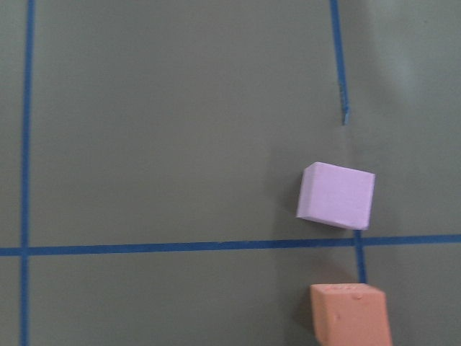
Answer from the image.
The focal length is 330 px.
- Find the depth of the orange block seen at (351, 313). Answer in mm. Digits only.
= 322
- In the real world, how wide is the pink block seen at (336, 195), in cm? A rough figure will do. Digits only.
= 8
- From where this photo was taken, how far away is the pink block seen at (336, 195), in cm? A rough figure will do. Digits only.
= 35
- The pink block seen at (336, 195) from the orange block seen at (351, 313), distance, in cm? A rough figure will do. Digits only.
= 12
